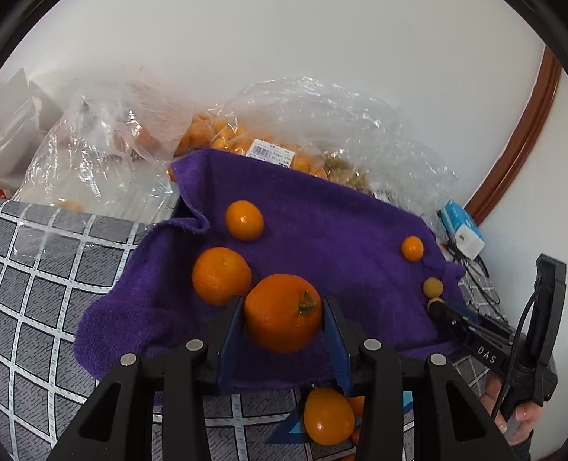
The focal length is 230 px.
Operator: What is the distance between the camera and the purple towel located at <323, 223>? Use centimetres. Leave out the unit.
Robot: 25.4
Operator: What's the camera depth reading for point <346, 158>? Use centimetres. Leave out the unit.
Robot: 33.1
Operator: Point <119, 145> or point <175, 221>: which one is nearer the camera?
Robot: point <175, 221>
